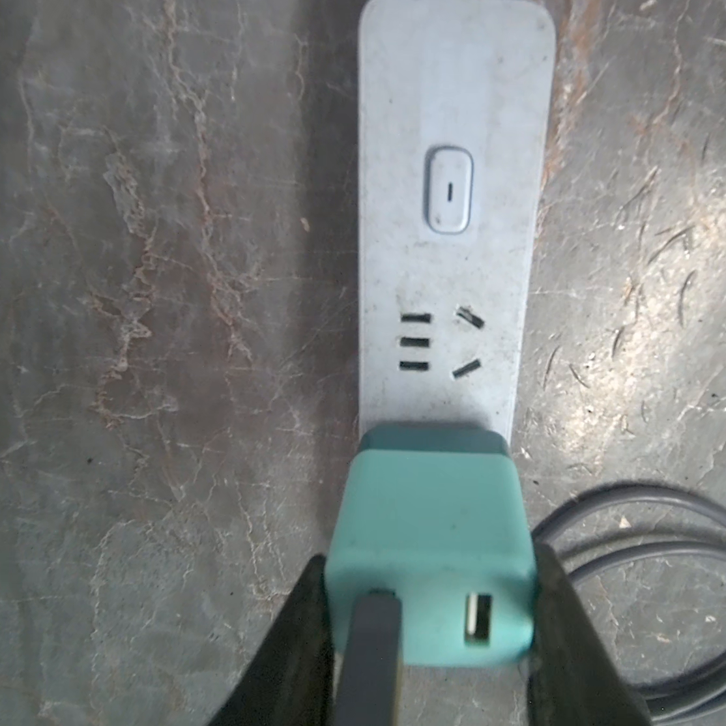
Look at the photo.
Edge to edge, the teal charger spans 3.8 cm.
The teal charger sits 8.2 cm from the camera.
